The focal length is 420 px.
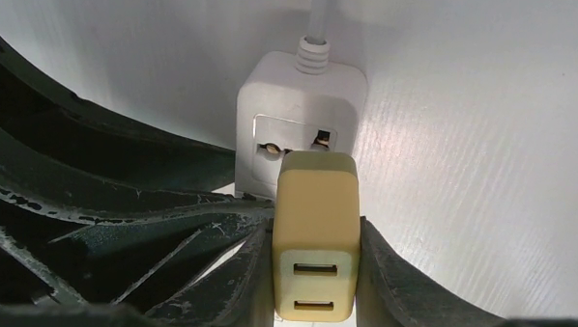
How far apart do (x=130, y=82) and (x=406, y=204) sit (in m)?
0.151

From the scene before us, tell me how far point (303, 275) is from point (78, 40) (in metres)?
0.159

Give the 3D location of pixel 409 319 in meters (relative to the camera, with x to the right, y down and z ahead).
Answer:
(0.019, 0.025, 0.063)

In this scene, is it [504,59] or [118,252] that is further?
[504,59]

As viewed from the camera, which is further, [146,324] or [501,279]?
[501,279]

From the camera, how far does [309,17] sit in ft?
0.568

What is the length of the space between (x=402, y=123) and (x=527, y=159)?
61mm

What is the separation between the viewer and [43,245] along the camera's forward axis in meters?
0.123

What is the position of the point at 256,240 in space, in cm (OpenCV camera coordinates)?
(-0.9, 2.2, 11.9)

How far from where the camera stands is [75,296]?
140mm

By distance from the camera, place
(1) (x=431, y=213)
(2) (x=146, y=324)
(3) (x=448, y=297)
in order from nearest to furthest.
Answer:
(2) (x=146, y=324)
(3) (x=448, y=297)
(1) (x=431, y=213)

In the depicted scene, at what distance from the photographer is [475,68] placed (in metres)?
0.169

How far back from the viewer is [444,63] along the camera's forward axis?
0.171 metres

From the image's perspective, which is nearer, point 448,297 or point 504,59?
point 448,297

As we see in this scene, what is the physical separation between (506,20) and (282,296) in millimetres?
133

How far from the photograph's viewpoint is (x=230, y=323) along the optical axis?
2.44 inches

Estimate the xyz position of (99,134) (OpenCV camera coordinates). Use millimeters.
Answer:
(-70, -11, 161)

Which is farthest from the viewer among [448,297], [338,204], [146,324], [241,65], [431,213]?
[431,213]

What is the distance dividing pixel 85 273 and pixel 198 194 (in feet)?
0.154

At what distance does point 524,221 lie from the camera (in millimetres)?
205

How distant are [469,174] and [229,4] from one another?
134 millimetres

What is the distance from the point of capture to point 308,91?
15.9 cm

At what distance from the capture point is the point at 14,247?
0.118 meters
